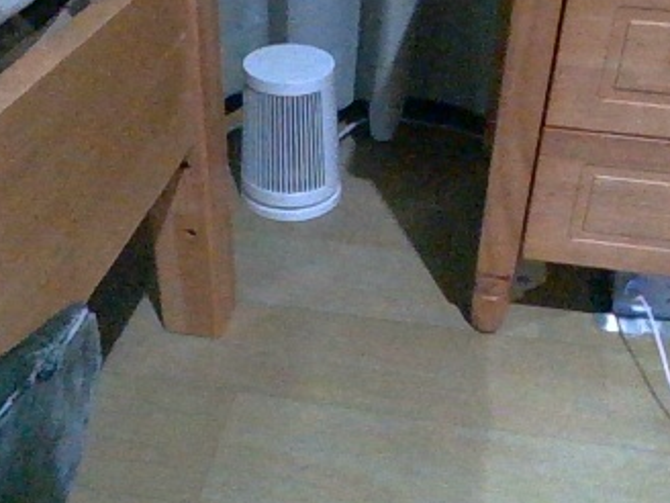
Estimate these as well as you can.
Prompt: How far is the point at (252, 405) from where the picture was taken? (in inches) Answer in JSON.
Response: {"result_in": 31.0}

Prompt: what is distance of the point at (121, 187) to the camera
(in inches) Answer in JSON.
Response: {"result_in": 20.4}

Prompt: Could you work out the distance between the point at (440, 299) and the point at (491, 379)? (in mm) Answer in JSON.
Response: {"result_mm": 122}

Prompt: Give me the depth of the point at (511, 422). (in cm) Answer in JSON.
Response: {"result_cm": 77.1}

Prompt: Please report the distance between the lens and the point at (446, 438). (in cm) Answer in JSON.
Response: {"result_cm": 75.7}

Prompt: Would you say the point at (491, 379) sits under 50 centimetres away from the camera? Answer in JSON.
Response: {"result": false}

